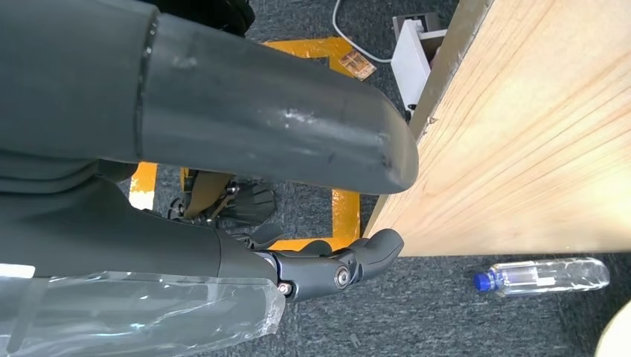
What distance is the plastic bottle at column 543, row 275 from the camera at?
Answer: ~553 millimeters
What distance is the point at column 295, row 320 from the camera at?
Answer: ~596 millimeters
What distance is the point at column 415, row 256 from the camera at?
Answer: ~610 millimeters
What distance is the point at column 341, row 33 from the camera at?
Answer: ~784 millimeters
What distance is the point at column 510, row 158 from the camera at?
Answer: ~150 millimeters
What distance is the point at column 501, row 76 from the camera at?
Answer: ~91 millimeters
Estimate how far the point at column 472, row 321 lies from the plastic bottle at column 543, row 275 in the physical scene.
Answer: ~146 millimeters
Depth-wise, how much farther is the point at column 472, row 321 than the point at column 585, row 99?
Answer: ~470 millimeters
